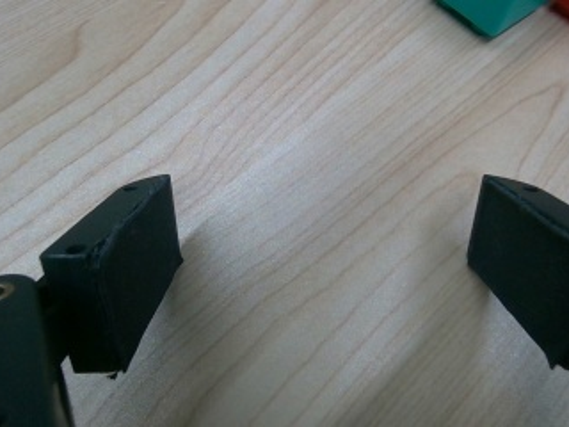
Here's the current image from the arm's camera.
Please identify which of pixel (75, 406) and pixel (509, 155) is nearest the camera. Pixel (75, 406).
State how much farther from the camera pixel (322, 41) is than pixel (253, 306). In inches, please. 1.4 inches.
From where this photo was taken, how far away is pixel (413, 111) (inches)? 4.8 inches.
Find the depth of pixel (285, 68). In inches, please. 5.1 inches.
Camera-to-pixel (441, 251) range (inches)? 4.1 inches.
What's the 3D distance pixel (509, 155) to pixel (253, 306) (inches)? 3.5 inches.
